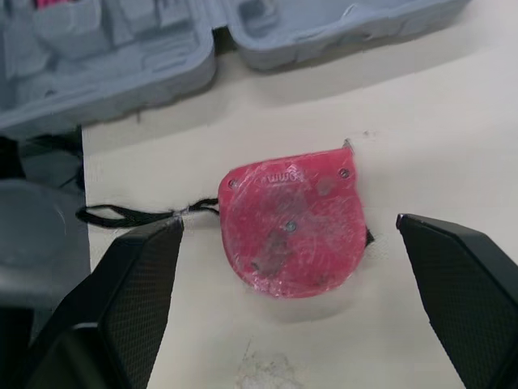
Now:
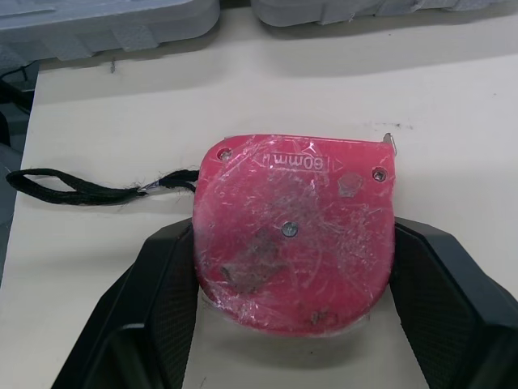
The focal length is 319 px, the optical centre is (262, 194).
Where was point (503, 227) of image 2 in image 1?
[450, 203]
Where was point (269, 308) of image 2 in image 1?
[289, 282]
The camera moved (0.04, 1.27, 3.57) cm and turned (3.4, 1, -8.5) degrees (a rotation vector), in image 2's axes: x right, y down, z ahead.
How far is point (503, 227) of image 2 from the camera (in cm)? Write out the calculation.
Same point in image 1: (450, 203)
Lens distortion: small
Without the rotation = (450, 203) rotated by (-3.4, -1, 8.5) degrees = (439, 249)
Shift in x = 439 - 503 = -64 px
Pixels from centre = 439 - 262 = 177 px
Depth = (focal length * move right - pixels from centre * move ahead) / shift = (319 * 0.04 - 177 * 3.57) / (-64) = (12.76 - 631.89) / (-64) = -619.13 / (-64) = 9.7 cm
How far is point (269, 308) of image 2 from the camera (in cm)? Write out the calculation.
Same point in image 1: (289, 282)
Lens distortion: small
Without the rotation = (289, 282) rotated by (-3.4, -1, 8.5) degrees = (269, 305)
Shift in y = 305 - 308 = -3 px, too small to triangulate
Depth: about 8.0 cm
